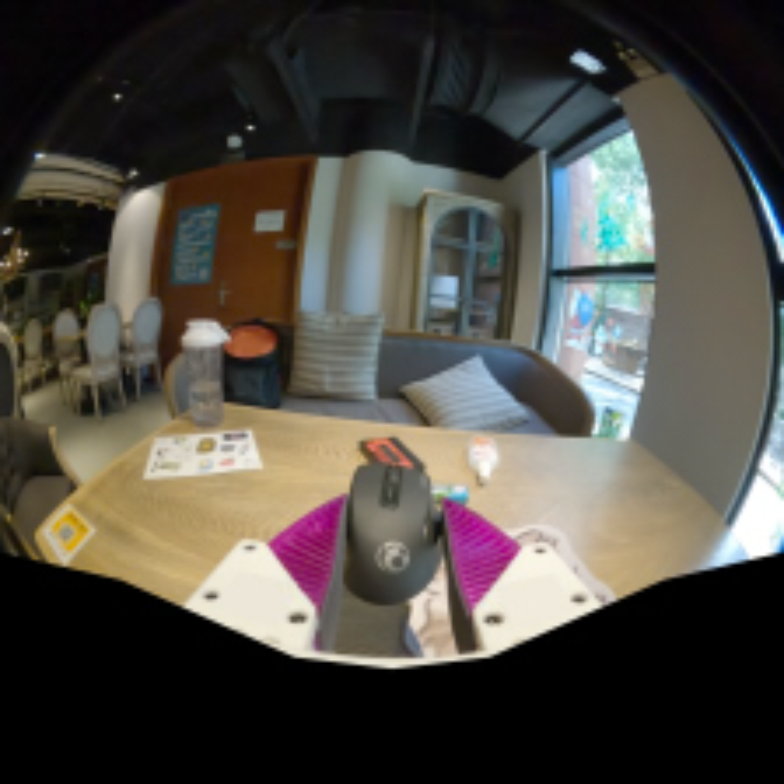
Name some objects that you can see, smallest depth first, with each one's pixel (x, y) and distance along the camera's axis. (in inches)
- beige cloth: [428, 631], 8.6 in
- white sticker sheet: [236, 449], 20.1 in
- clear plastic water bottle: [204, 341], 20.2 in
- black backpack: [253, 379], 49.5 in
- gray sofa: [558, 407], 51.4 in
- striped pillow: [463, 393], 53.6 in
- striped pillow: [334, 351], 57.0 in
- glass door cabinet: [467, 260], 90.2 in
- white chair: [145, 334], 90.8 in

